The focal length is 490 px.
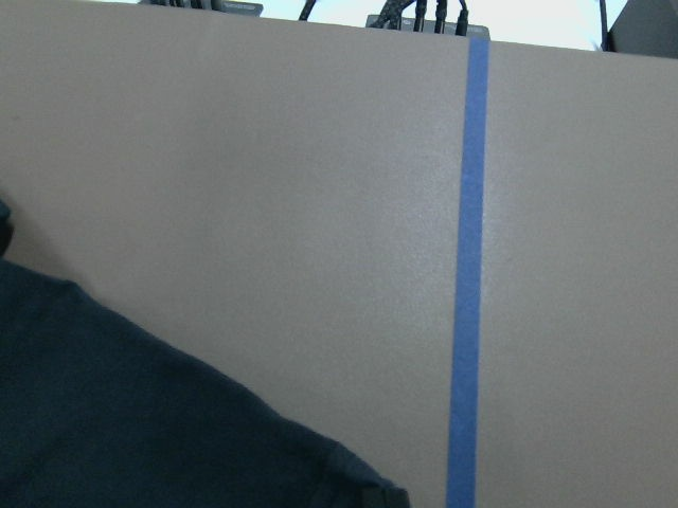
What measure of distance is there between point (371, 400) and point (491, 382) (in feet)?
0.151

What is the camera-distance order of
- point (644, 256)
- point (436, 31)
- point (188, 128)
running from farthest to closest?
point (436, 31) > point (188, 128) > point (644, 256)

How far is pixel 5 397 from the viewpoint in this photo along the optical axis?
0.587 feet

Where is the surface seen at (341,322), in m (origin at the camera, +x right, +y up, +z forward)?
(0.001, -0.028, 0.195)

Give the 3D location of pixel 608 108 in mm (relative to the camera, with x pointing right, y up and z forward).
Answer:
(131, 71, 240)

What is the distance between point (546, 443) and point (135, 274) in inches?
6.77

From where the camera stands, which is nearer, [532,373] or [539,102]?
[532,373]

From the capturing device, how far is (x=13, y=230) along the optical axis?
0.686 ft

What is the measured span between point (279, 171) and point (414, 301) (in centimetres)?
8.4

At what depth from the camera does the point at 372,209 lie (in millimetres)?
216

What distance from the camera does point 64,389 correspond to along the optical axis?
179 mm

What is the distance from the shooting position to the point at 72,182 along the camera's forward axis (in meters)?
0.219

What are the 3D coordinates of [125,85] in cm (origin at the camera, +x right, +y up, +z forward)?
(-10.6, 8.2, 24.1)

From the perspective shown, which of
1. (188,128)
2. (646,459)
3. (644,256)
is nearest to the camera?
(646,459)

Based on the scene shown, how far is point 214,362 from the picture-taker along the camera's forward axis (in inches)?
7.39

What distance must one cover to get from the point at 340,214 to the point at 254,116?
0.067m

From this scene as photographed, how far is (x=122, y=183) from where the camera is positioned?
0.718ft

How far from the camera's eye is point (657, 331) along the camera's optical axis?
19.5cm

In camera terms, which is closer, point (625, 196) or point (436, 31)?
point (625, 196)

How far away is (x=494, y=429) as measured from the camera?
0.589 ft

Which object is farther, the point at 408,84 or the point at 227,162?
the point at 408,84

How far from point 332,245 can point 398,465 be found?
8.9cm

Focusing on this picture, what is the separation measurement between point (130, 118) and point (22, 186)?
5.6 centimetres
